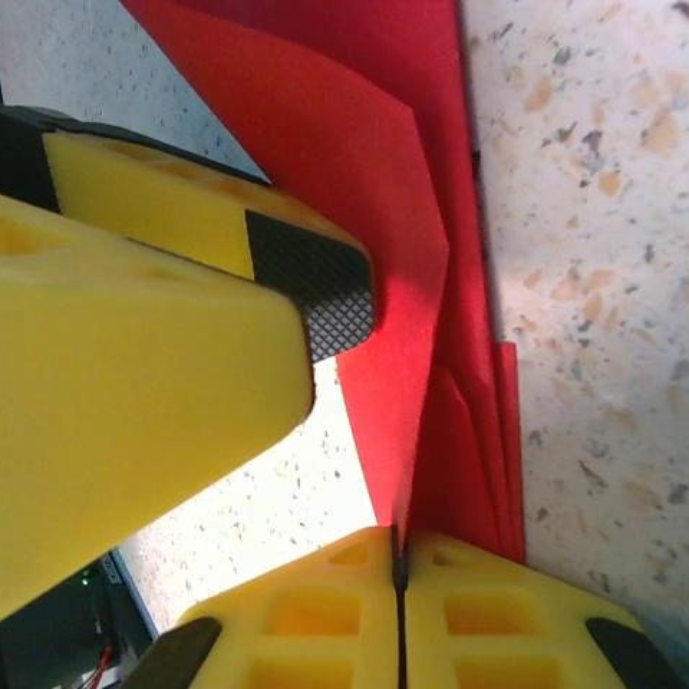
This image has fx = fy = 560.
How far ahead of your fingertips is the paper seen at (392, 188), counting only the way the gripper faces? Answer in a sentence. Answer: Measured along the approach axis, the fingertips are short of the paper seen at (392, 188) by 0.7 inches.
